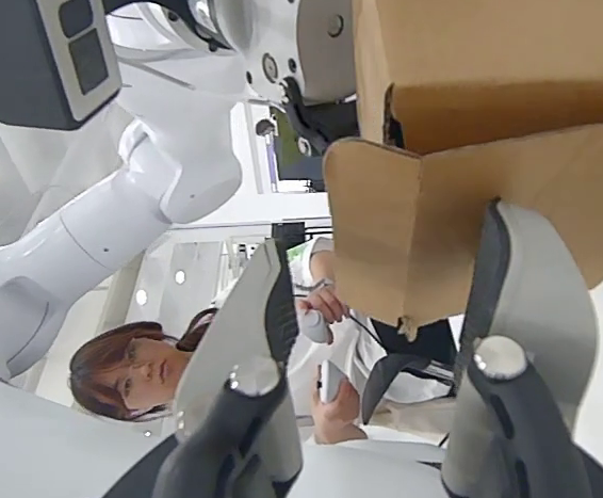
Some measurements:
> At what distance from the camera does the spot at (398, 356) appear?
I'd say 78.6 centimetres.
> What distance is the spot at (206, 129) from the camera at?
It's roughly 51.8 centimetres from the lens.
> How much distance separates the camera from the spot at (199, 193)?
Looks like 56.0 centimetres.
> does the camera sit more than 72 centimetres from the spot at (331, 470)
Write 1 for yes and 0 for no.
0
